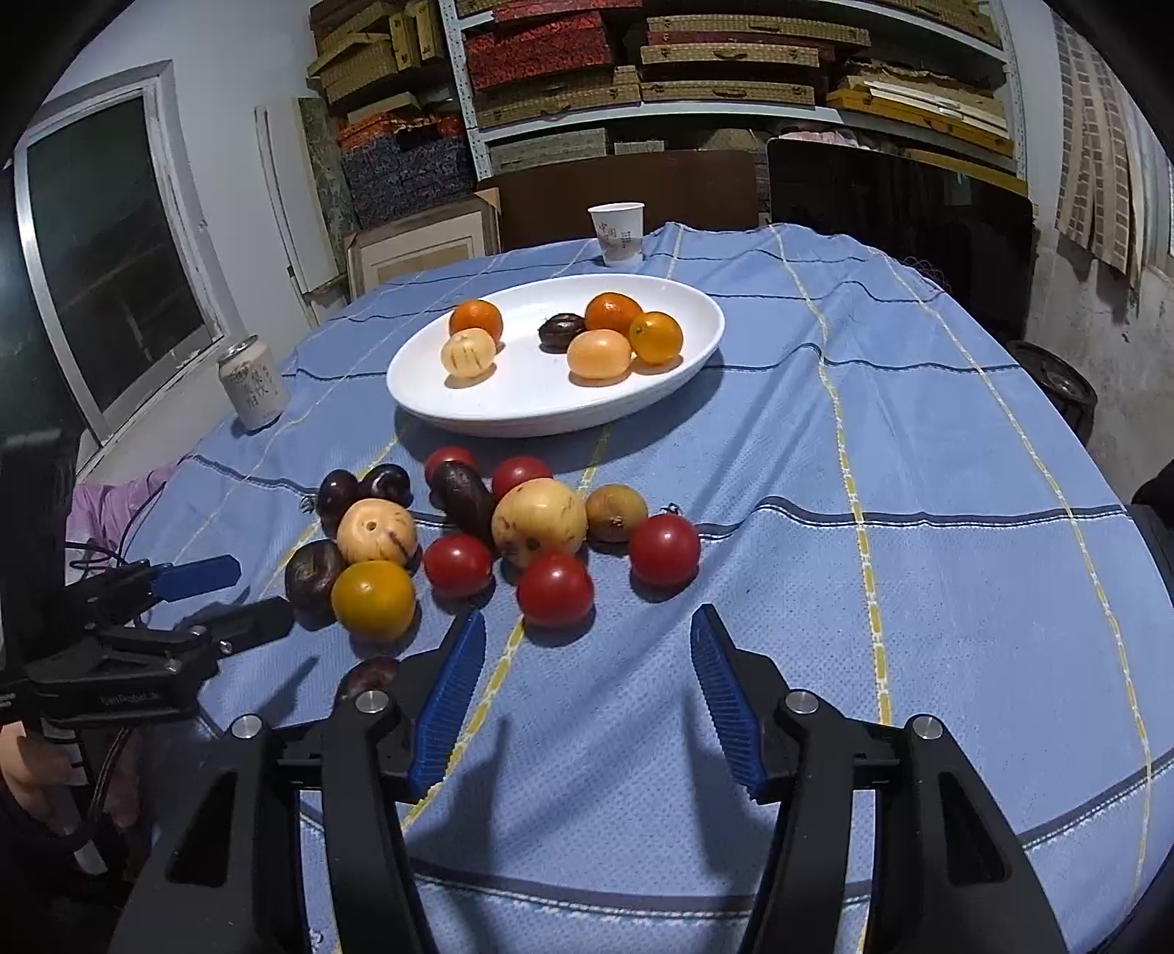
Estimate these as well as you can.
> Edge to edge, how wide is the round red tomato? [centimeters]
3.0 cm
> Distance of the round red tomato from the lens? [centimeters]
16.5 cm
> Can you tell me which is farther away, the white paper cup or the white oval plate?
the white paper cup
